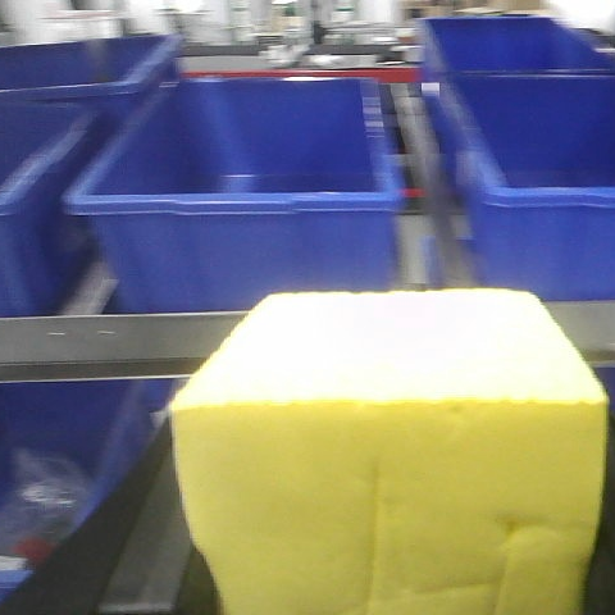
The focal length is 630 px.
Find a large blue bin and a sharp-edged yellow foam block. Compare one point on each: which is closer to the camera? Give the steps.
Large blue bin: at (23, 242), depth ≈ 71.2 cm
Sharp-edged yellow foam block: at (390, 454), depth ≈ 7.8 cm
Depths: 7.8 < 71.2
Closer to the camera: sharp-edged yellow foam block
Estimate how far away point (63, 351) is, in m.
0.744
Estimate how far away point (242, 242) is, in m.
0.688
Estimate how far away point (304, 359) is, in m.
0.085
